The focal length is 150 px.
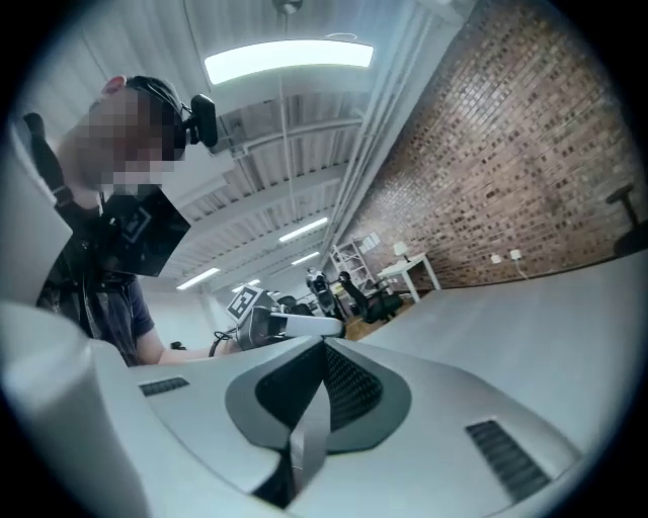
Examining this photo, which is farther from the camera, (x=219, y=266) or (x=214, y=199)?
(x=219, y=266)

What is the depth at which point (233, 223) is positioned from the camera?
2.362 meters

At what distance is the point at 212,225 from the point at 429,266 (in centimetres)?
364.9

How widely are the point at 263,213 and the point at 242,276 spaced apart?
106.73 inches

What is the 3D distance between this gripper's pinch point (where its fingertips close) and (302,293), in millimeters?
5306

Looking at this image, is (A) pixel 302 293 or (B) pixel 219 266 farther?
(A) pixel 302 293

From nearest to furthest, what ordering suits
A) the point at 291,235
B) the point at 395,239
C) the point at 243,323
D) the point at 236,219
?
the point at 243,323 < the point at 236,219 < the point at 395,239 < the point at 291,235

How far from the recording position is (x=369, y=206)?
3125 millimetres

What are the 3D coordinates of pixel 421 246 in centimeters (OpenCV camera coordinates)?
(160.1, -19.4, 221.9)

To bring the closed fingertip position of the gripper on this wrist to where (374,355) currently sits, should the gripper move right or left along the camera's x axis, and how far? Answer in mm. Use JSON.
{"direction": "right", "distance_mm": 36}

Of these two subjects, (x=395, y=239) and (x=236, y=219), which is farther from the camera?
(x=395, y=239)

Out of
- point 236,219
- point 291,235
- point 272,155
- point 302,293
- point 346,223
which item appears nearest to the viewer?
point 272,155

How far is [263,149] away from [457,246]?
9.351 feet

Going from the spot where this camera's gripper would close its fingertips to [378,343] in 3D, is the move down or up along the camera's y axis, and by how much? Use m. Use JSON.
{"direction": "down", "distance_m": 0.301}

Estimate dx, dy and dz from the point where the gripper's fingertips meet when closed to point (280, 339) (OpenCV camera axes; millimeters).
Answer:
(-49, 55, 77)

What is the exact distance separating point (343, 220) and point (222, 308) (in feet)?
16.477

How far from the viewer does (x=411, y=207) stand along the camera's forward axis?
2.080 meters

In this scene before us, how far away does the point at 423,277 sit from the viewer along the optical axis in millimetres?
2429

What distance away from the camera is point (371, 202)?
2.981 metres

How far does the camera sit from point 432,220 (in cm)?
181.7

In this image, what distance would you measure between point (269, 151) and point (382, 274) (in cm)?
270.2

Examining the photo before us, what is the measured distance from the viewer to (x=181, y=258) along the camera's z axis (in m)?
2.836

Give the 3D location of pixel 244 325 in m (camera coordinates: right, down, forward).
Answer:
(-0.111, 0.095, 0.191)

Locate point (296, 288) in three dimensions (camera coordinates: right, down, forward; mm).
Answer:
(-953, 1079, 5231)

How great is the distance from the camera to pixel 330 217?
444.2 centimetres

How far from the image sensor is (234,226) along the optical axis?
295.3 centimetres

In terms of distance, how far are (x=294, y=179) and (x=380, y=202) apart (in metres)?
1.658
